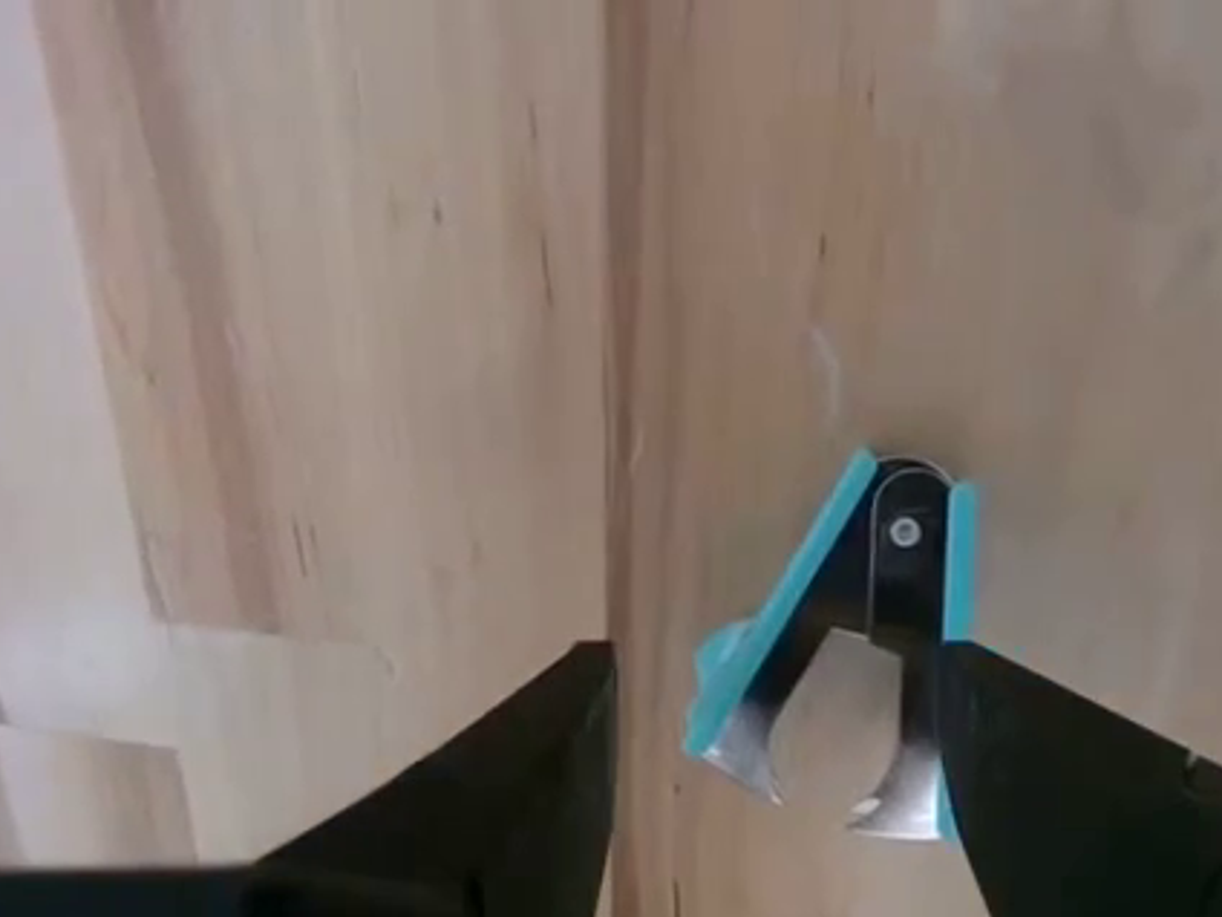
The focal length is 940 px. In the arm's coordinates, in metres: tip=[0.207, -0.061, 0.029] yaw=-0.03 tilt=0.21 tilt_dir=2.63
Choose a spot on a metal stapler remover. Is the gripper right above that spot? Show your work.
Metal stapler remover: pixel (874, 581)
Where the gripper would land: (806, 604)
Error right in the picture ~ 0.010 m
Error up in the picture ~ 0.004 m
Picture right, in the arm's axes = (cos(yaw), sin(yaw)) = (cos(-0.03), sin(-0.03)) = (1.000, -0.030)
Picture up, in the arm's axes = (-sin(yaw), cos(yaw)) = (0.030, 1.000)
Move = error right * picture right + error up * picture up = 0.010 * (1.000, -0.030) + 0.004 * (0.030, 1.000) = (0.010, 0.004) m
New position = tip + move = (0.207, -0.061) + (0.010, 0.004) = (0.217, -0.057) m
Distance to move = sqrt(0.010**2 + 0.004**2) = 0.011 m
Lined up (within 0.02 m)? 0.011 < 0.02, so yes
